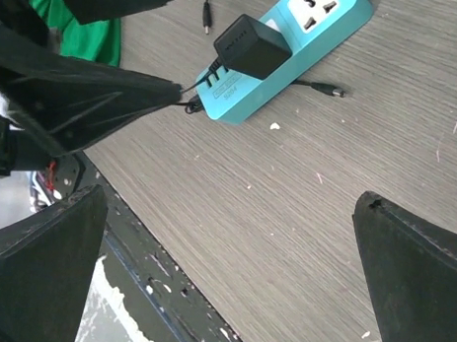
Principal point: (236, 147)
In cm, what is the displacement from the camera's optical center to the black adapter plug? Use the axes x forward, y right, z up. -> [30.2, 1.1, 7.0]
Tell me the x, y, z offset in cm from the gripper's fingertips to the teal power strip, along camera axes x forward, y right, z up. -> [17.2, 6.7, 11.9]
